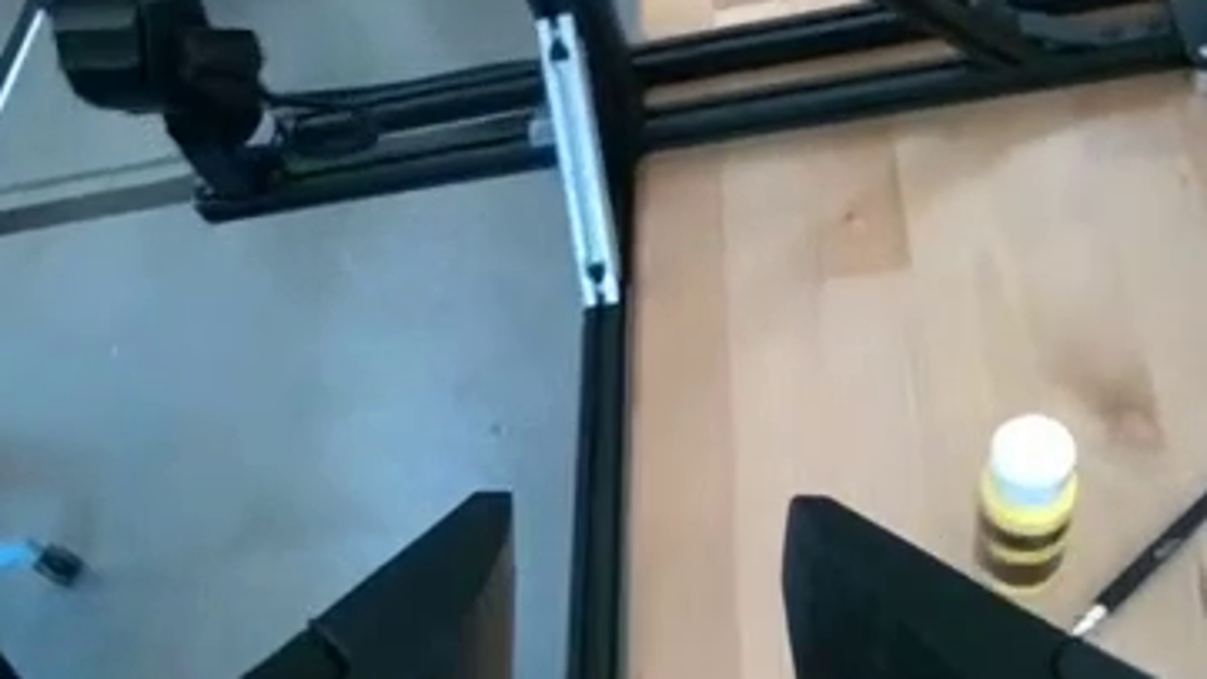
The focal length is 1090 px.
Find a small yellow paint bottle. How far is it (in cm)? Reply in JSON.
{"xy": [1028, 479], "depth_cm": 37.3}
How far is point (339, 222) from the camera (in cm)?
192.3
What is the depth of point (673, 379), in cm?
55.3
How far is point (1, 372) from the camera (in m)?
1.956
